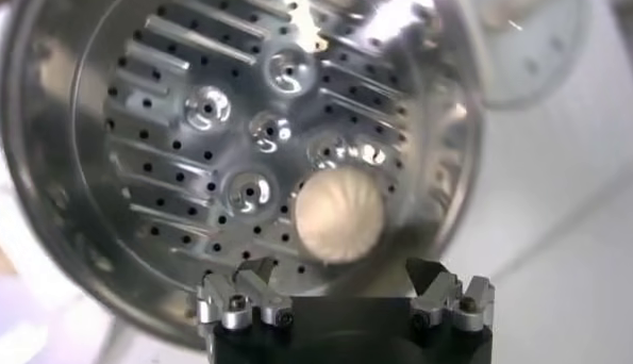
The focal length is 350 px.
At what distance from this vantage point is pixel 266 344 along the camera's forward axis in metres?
0.136

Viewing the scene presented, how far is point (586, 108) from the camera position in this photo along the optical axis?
57.2 centimetres

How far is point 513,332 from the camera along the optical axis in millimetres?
386

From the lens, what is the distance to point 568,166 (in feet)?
1.669

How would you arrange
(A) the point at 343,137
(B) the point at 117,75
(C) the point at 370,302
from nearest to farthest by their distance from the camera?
(C) the point at 370,302 < (B) the point at 117,75 < (A) the point at 343,137

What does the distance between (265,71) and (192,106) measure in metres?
0.075

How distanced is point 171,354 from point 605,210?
0.554 metres

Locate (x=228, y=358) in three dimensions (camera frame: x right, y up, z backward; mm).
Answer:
(-33, -65, -130)

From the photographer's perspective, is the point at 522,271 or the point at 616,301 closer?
the point at 616,301

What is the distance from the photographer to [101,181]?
11.17 inches

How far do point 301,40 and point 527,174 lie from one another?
44.4 centimetres

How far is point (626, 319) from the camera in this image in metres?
0.317

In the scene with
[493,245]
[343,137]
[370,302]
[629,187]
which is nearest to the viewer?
[370,302]

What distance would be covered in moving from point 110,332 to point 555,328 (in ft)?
1.612

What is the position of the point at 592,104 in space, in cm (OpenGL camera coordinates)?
(46.4, 13.0, -57.0)

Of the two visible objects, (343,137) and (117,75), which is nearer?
(117,75)

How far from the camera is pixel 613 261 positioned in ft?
1.190

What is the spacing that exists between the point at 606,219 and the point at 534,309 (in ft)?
0.458

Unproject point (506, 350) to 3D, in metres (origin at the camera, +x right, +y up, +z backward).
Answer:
(0.210, -0.186, -0.376)

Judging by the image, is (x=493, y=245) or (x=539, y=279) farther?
(x=493, y=245)

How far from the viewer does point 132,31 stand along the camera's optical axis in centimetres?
29.4

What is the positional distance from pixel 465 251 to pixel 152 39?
0.500 meters

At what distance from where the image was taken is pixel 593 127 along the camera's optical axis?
53.1 cm
